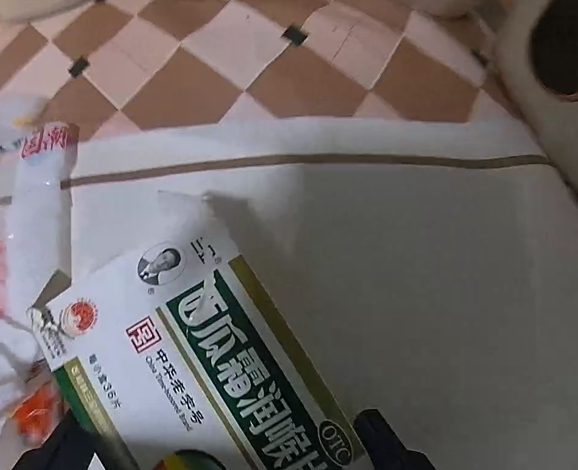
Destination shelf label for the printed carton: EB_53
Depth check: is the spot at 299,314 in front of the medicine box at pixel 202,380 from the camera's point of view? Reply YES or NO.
NO.
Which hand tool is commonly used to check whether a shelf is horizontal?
A spirit level
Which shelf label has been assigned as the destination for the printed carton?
The assigned destination shelf label is EB_53.
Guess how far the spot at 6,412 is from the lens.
~92 millimetres.
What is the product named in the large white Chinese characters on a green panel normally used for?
Soothing a sore throat
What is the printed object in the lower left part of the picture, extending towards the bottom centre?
A medicine box
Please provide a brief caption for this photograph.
Throat lozenge box held above a pale surface
